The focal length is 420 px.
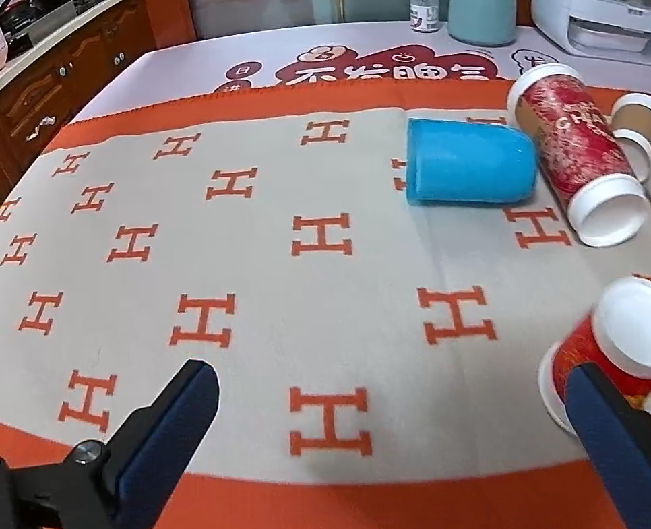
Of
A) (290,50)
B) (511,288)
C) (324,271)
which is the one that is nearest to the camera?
(511,288)

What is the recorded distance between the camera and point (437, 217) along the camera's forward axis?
323 mm

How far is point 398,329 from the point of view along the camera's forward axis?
0.263 metres

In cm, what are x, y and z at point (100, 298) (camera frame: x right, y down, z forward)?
(-19.2, 3.0, 31.4)

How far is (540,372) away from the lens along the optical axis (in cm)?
22.5

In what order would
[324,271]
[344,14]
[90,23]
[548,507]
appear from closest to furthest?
[548,507]
[324,271]
[344,14]
[90,23]

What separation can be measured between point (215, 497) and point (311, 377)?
3.79 inches

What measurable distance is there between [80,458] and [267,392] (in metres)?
0.181

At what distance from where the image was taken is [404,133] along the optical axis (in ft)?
1.332

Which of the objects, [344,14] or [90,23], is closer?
[344,14]

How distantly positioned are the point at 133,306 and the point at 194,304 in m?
0.057

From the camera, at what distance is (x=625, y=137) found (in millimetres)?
293

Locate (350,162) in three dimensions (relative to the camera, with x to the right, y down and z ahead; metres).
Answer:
(0.022, -0.096, 0.384)

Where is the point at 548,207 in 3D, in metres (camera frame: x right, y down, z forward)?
(0.190, -0.048, 0.316)

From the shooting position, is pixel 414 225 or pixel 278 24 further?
pixel 278 24

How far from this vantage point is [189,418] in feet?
0.324

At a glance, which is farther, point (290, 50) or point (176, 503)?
point (290, 50)

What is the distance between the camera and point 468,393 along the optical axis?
0.227m

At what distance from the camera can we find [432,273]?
0.288 metres

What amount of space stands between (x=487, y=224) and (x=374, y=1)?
624 millimetres

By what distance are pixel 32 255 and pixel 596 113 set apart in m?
0.566

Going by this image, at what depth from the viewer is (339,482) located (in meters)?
0.205

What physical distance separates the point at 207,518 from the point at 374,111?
16.42 inches
